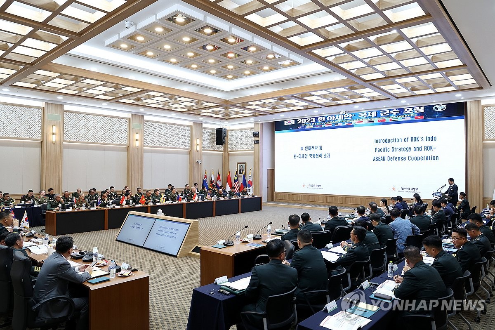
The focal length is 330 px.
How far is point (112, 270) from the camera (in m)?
3.561
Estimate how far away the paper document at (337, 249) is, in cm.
479.7
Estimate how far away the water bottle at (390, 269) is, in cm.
366.6
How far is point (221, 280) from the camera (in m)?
3.365
